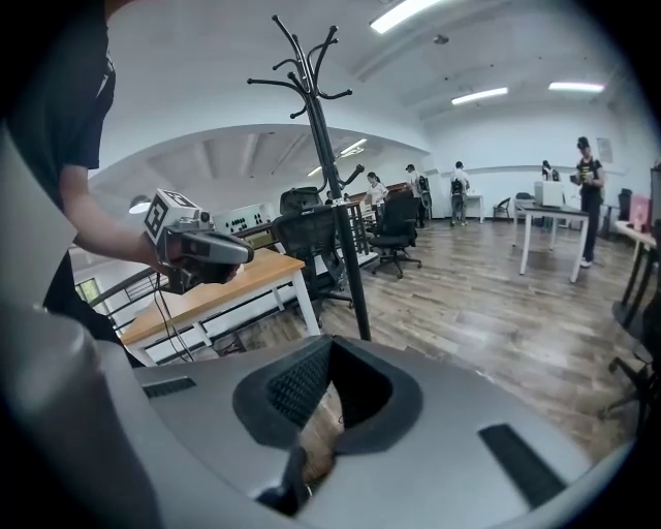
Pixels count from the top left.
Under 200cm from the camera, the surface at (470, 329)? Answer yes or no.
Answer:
yes
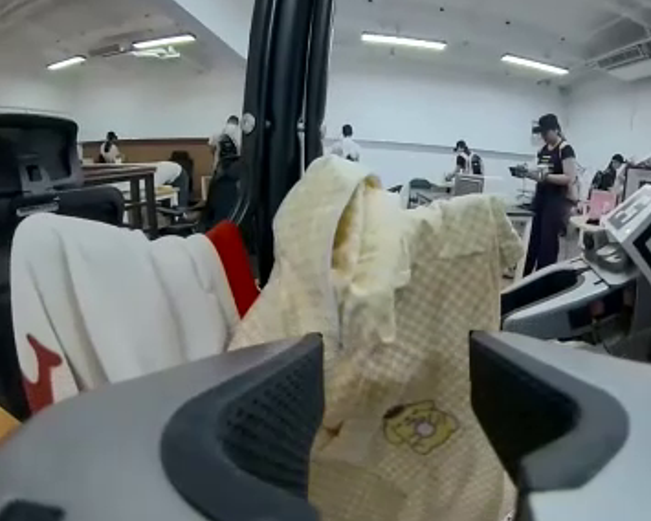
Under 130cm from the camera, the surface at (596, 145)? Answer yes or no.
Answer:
no
